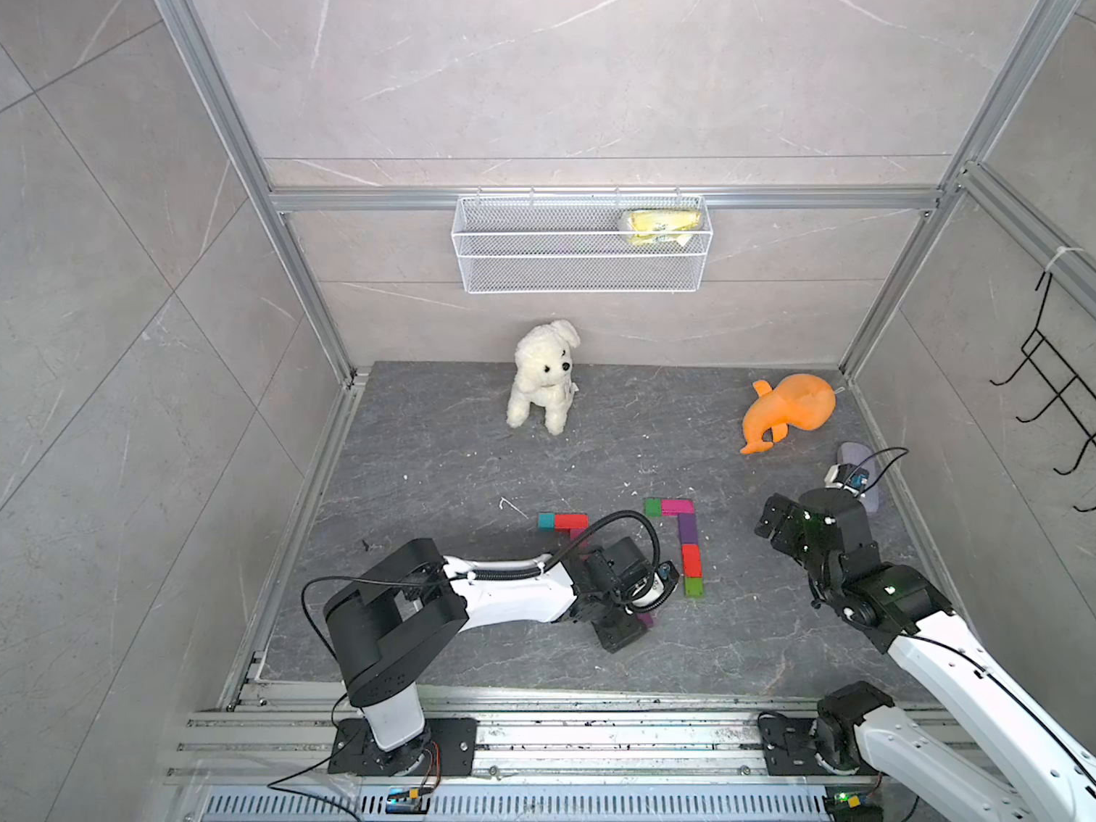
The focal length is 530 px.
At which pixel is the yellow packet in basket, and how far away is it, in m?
(649, 226), 0.866 m
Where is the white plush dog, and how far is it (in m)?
(544, 367), 0.985 m
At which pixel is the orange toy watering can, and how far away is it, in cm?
(805, 401), 107.4 cm
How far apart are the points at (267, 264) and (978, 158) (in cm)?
125.6
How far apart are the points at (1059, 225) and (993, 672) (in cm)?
64.8
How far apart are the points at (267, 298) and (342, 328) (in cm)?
21.0
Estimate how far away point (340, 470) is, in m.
1.066
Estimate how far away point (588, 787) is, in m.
0.724
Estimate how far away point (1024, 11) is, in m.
0.745
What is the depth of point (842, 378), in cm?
125.1
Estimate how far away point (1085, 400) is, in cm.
71.1
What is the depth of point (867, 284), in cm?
110.1
